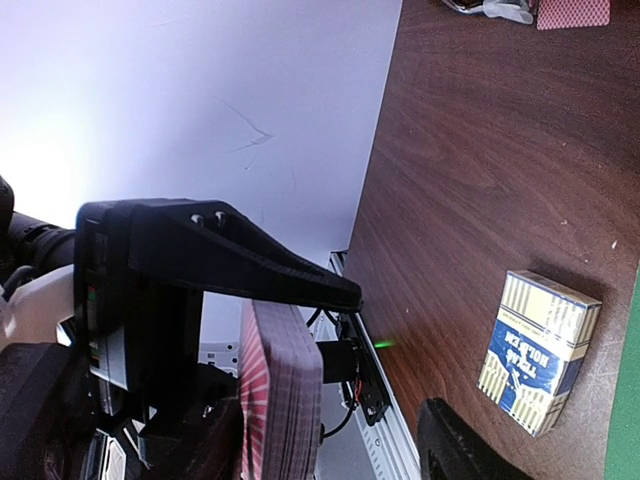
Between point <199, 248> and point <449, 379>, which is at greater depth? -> It would be point <449, 379>.
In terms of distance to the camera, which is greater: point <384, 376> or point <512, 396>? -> The more distant is point <384, 376>.
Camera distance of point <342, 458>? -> About 0.520m from the camera.
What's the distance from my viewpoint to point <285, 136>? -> 0.494m.
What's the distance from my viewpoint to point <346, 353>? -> 0.457m from the camera.
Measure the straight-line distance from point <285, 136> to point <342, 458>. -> Estimated: 0.555m.
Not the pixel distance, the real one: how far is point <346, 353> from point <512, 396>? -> That's roughly 0.296m.
